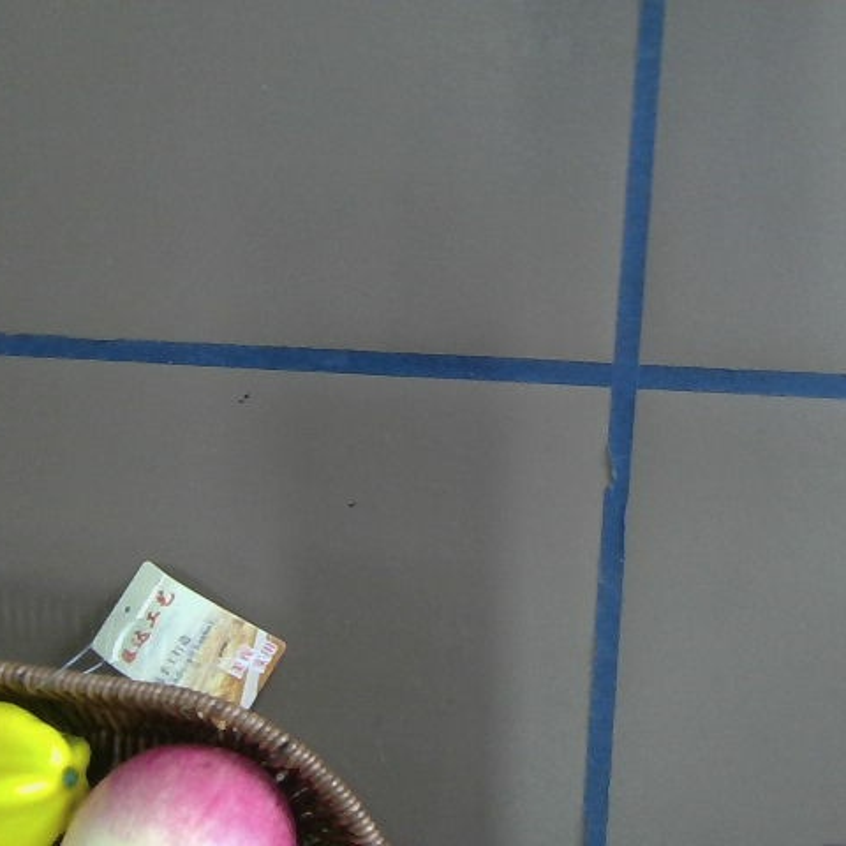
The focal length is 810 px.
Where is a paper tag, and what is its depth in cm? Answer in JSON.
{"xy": [164, 635], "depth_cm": 33.9}
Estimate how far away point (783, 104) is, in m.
0.324
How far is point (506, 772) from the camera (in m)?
0.338
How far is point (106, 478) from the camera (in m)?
0.353
